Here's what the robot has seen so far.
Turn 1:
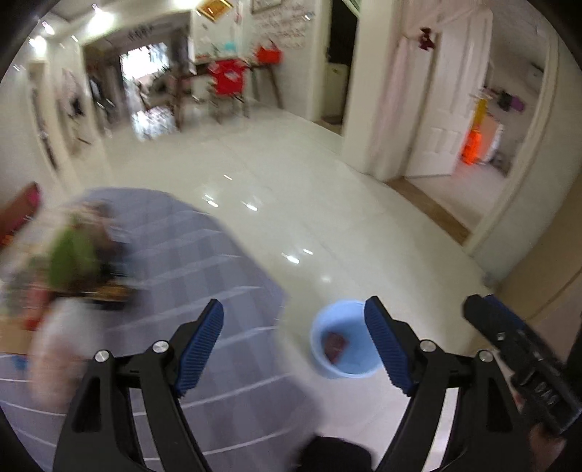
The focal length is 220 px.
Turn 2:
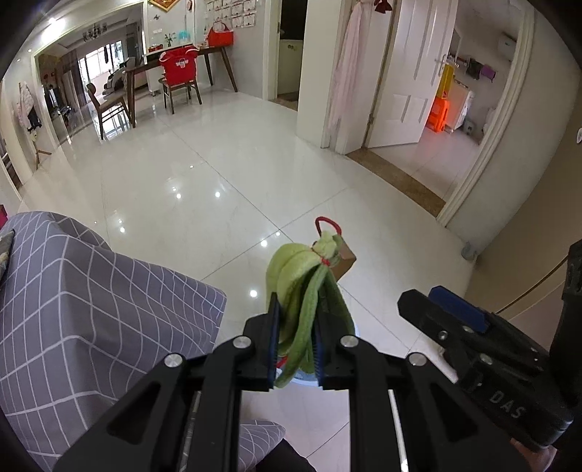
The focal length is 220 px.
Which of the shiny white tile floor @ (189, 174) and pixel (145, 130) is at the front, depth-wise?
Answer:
The shiny white tile floor @ (189, 174).
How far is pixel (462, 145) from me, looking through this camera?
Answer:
219 cm.
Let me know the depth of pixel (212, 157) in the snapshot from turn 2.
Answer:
140 cm.
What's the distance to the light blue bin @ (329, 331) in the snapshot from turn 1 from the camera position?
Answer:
76 cm.
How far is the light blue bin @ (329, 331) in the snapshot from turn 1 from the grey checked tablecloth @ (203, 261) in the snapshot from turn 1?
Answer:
66 cm.
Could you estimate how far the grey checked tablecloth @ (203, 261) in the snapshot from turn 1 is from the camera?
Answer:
22 cm.
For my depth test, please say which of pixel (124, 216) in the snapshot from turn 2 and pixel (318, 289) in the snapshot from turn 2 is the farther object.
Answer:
Pixel (124, 216) in the snapshot from turn 2.
